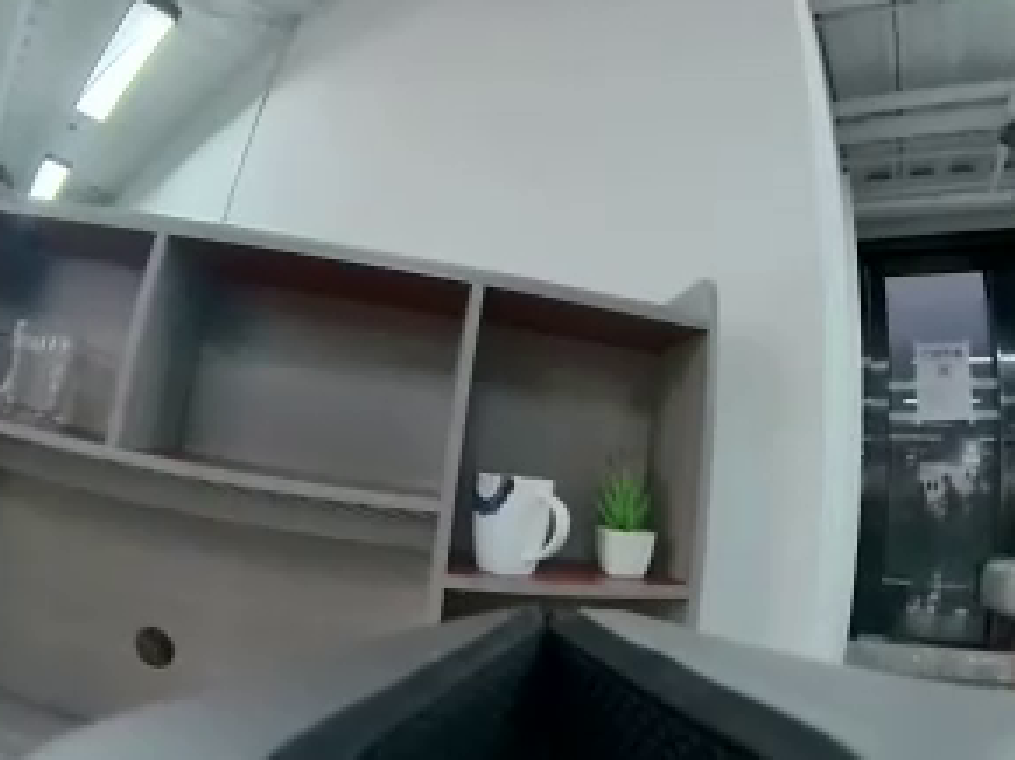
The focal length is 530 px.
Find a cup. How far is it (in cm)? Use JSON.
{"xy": [523, 520], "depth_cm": 47.4}
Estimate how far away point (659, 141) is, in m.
0.813
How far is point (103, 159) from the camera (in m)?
3.029
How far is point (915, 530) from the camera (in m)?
2.562
